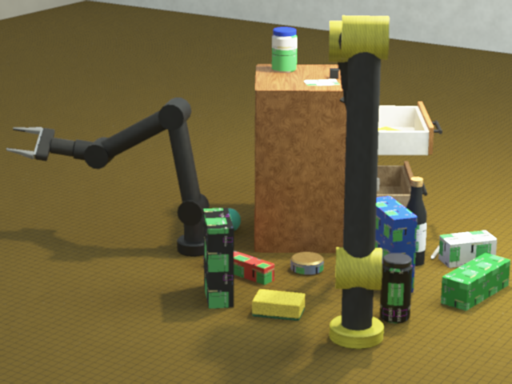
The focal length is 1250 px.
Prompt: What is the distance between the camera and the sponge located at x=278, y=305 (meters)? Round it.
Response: 2.9 m

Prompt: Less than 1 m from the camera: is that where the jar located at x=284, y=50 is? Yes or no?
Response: no

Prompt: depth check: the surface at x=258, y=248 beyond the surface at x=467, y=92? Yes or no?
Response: no

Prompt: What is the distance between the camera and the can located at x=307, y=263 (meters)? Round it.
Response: 3.2 m

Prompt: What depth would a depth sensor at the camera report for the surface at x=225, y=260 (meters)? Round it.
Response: 3.0 m

